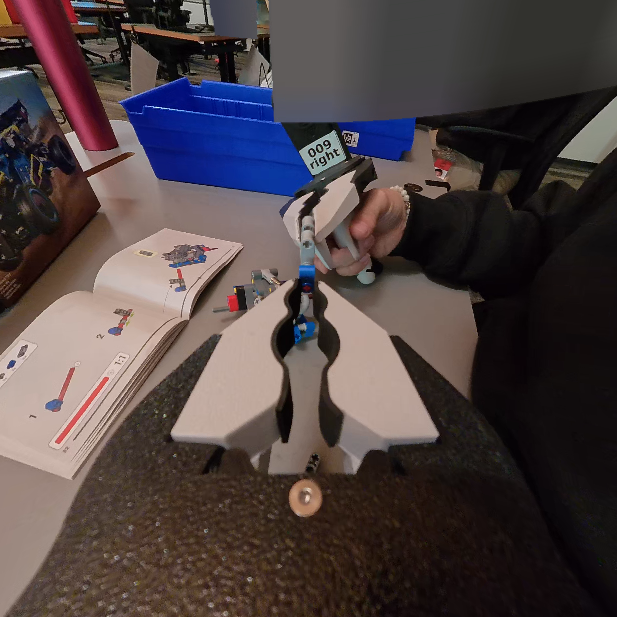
viewer distance to the red cylinder at pixel (63, 71):
42.2 centimetres
viewer distance to the grey beam at pixel (306, 234):
15.6 centimetres
viewer distance to the open instruction booklet at pixel (126, 321):
23.0 centimetres
viewer distance to the set box at pixel (21, 186):
25.6 centimetres
viewer distance to the blue bin at pixel (212, 144):
39.0 centimetres
